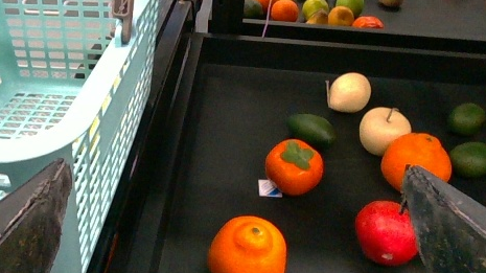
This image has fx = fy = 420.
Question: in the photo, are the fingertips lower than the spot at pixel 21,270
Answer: no

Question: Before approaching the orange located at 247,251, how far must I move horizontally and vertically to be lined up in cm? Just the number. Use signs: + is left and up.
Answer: [-4.4, -31.4]

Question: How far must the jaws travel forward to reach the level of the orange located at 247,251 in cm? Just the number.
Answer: 22.8

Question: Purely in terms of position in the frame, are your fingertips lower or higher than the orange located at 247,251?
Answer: higher

